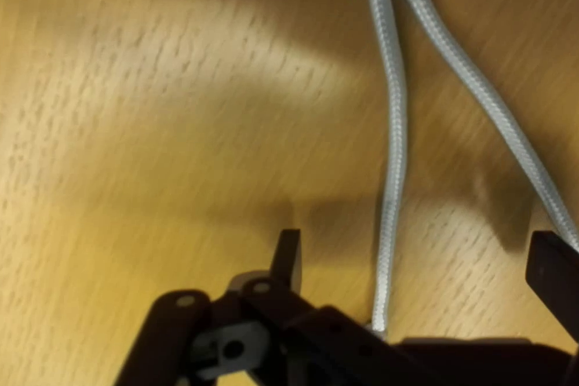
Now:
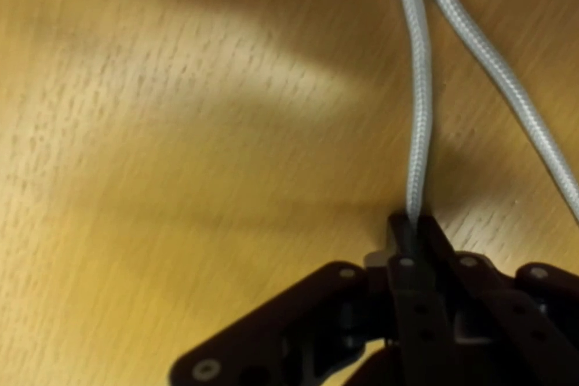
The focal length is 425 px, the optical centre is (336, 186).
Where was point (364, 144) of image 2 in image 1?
[364, 134]
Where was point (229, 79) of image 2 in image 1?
[224, 68]
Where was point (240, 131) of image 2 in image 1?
[236, 123]
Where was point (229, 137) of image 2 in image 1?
[226, 129]
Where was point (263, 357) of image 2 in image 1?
on the gripper
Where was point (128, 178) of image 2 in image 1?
[123, 172]
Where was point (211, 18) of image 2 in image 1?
[205, 5]
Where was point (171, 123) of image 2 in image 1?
[166, 115]
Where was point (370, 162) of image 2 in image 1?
[370, 153]
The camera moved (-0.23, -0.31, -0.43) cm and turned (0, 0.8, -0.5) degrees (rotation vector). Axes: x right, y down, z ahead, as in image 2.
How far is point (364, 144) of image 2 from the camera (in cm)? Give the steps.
Same point in image 1: (364, 134)
Lens distortion: small
With the camera's turn undone = (364, 134) rotated by (0, -0.8, 0.5) degrees = (358, 134)
Parallax in y = 134 - 144 = -10 px
Pixels from centre = 134 - 186 = -52 px
Depth = (focal length × move down - pixels from centre × move ahead) / parallax = (425 × (-0.31) - (-52) × (-0.43)) / (-10) = (-131.75 - 22.36) / (-10) = -154.11 / (-10) = 15.4 cm
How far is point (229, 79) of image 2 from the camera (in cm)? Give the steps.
Same point in image 1: (224, 68)
Lens distortion: small
With the camera's turn undone = (224, 68) rotated by (0, -0.8, 0.5) degrees = (219, 67)
Parallax in y = 67 - 79 = -12 px
Pixels from centre = 67 - 186 = -119 px
Depth = (focal length × move down - pixels from centre × move ahead) / parallax = (425 × (-0.31) - (-119) × (-0.43)) / (-12) = (-131.75 - 51.17) / (-12) = -182.92 / (-12) = 15.2 cm
